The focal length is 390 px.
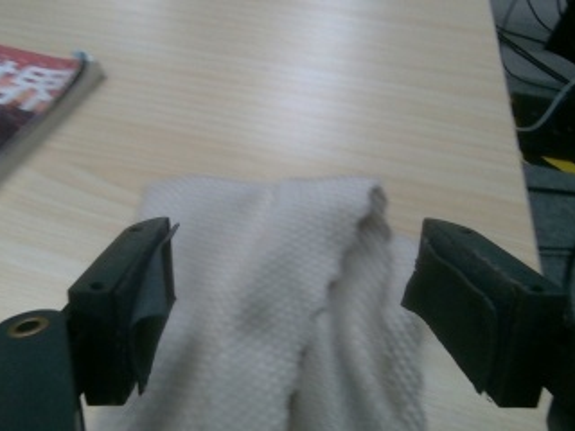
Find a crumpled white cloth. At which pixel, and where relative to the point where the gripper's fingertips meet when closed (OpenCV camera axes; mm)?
(300, 297), offset (4, 23, 27)

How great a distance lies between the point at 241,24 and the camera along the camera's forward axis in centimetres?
29.9

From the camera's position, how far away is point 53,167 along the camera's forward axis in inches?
7.62

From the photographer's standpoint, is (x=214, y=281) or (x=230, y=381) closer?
(x=230, y=381)

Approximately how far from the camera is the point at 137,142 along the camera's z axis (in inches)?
8.27

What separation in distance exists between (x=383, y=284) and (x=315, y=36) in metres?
0.212

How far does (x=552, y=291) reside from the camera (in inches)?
2.70

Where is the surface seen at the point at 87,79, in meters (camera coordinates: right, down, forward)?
(-0.126, -0.086, 0.236)

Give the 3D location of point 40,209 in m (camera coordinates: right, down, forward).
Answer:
(-0.118, -0.003, 0.177)

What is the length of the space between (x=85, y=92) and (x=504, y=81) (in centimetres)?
27.1

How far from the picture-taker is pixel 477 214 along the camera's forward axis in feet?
0.635

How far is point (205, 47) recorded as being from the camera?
27.6 cm

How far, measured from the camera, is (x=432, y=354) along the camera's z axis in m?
0.150

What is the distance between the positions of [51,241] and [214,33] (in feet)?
0.651

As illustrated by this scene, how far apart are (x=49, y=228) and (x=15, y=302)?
37 millimetres

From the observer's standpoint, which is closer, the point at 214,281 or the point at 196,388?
the point at 196,388

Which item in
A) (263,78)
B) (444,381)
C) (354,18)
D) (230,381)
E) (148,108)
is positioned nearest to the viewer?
(230,381)

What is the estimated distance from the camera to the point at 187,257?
0.539ft
